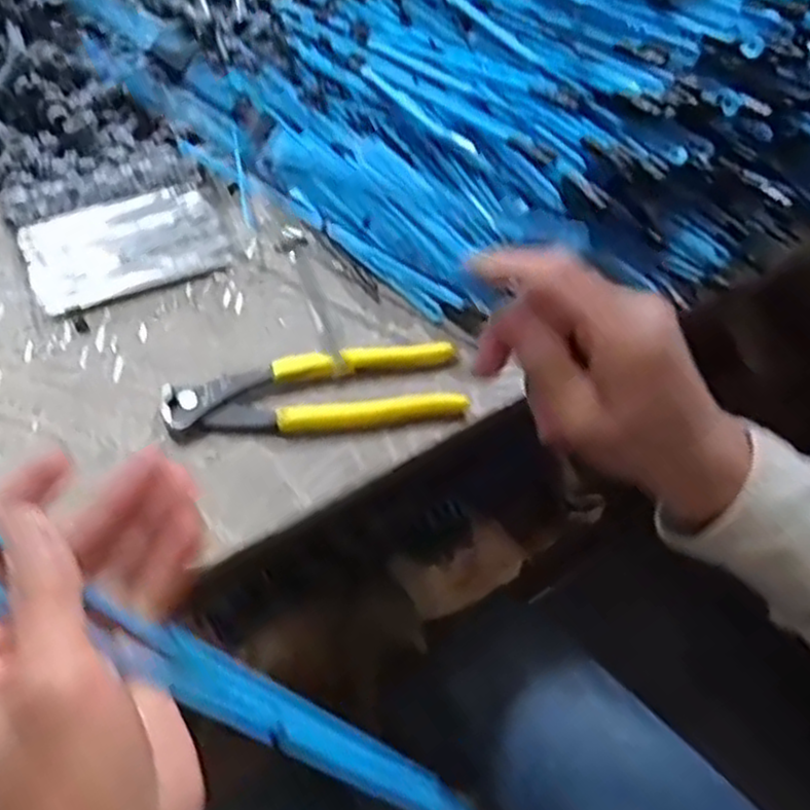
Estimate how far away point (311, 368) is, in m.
0.43
